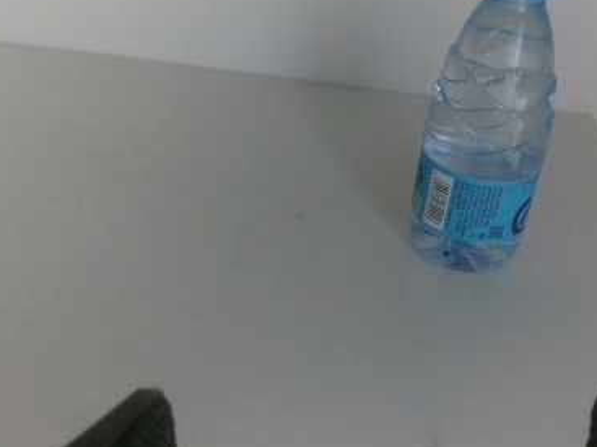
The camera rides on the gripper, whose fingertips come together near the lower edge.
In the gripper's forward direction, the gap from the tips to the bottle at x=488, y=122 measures 26.5 centimeters.
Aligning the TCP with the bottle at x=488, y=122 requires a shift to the right.
